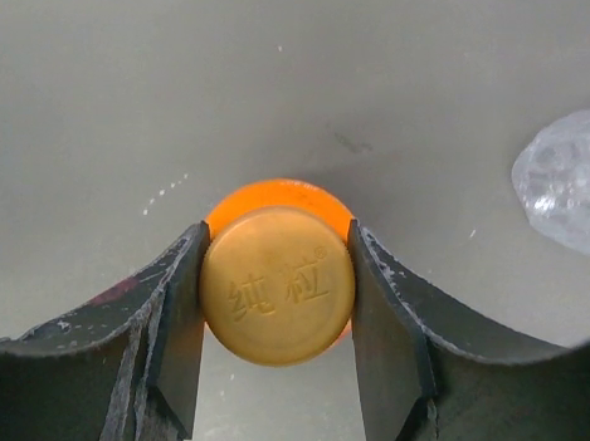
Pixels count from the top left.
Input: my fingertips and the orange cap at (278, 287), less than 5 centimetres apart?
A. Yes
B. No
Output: A
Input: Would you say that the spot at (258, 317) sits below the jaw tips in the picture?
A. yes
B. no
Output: A
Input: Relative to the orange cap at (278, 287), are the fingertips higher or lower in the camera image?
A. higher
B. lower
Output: A
